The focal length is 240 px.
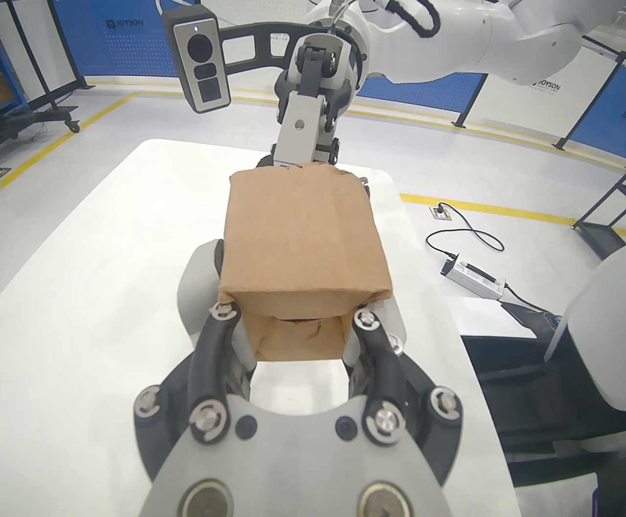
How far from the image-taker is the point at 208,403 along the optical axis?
63mm

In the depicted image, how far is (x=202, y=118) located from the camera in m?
2.12

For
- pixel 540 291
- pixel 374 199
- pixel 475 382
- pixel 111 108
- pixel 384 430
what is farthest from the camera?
pixel 111 108

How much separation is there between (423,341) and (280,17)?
2972mm

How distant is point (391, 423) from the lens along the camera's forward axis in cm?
6.0

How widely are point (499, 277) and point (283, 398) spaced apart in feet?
4.92

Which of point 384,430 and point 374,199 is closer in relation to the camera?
point 384,430

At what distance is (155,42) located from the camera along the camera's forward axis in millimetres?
2190

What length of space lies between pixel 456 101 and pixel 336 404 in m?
3.62

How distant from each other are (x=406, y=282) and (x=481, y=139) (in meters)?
3.23

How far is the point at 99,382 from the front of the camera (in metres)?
0.22

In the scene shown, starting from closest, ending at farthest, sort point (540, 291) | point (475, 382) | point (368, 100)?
1. point (475, 382)
2. point (540, 291)
3. point (368, 100)

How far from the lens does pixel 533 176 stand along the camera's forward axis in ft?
6.79

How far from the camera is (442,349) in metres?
0.29

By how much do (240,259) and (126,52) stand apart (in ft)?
11.72

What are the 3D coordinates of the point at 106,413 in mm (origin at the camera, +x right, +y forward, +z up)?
(-177, 202, -138)

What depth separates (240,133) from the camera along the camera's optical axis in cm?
198.0

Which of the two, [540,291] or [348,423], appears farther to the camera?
[540,291]

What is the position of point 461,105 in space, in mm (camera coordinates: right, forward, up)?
(1942, 2644, 1870)

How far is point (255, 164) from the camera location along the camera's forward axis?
20.34 inches

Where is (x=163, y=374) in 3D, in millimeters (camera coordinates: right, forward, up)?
(-138, 231, -113)

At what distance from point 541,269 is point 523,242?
21.6cm

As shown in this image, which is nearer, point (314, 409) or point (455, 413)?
point (455, 413)
